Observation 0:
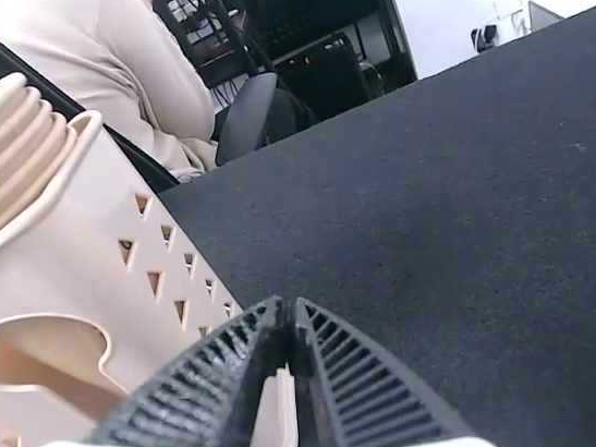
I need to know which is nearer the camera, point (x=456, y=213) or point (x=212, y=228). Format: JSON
{"value": "point (x=456, y=213)"}
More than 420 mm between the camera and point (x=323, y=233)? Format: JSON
{"value": false}
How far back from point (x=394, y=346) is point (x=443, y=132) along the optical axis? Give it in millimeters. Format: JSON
{"value_mm": 85}
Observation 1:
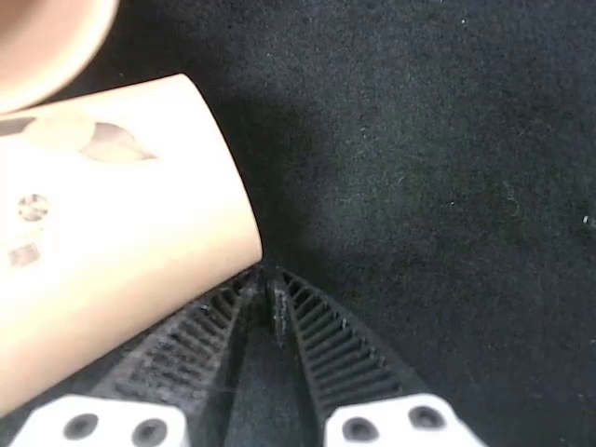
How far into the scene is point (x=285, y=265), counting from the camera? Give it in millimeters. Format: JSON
{"value_mm": 158}
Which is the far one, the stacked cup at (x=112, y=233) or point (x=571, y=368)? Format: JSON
{"value": "point (x=571, y=368)"}
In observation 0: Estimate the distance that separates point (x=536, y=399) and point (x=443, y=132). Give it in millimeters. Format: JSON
{"value_mm": 187}
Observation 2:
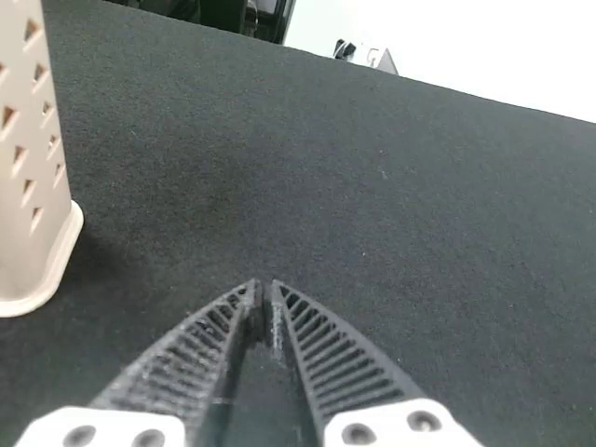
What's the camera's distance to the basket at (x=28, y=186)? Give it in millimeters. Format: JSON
{"value_mm": 180}
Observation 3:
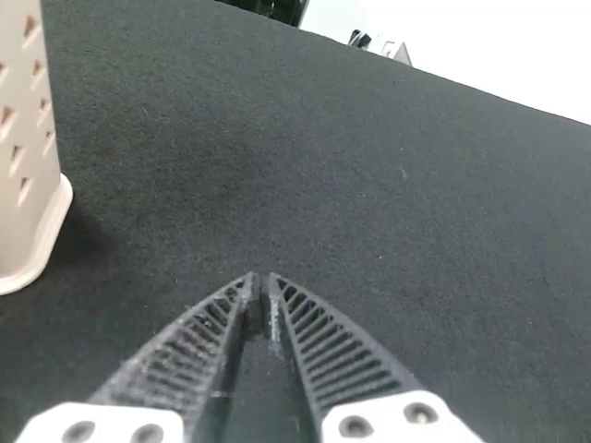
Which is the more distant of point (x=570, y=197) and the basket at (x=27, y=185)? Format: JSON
{"value": "point (x=570, y=197)"}
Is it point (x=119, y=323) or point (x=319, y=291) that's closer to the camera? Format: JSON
{"value": "point (x=119, y=323)"}
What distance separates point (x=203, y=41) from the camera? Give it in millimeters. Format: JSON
{"value_mm": 345}
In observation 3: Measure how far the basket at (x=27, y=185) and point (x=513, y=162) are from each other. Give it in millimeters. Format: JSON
{"value_mm": 375}
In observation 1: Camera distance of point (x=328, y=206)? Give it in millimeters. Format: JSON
{"value_mm": 159}
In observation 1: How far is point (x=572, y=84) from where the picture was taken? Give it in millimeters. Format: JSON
{"value_mm": 166}
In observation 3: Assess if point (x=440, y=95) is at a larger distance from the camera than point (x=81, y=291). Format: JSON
{"value": true}
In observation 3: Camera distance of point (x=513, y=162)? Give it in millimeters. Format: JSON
{"value_mm": 381}
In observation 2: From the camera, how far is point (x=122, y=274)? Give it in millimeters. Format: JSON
{"value_mm": 221}
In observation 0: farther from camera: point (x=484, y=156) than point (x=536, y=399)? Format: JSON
{"value": true}
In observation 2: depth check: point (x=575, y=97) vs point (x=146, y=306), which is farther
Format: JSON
{"value": "point (x=575, y=97)"}
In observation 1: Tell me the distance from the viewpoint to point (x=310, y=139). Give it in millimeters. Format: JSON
{"value_mm": 160}
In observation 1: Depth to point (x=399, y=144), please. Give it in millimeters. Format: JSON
{"value_mm": 162}
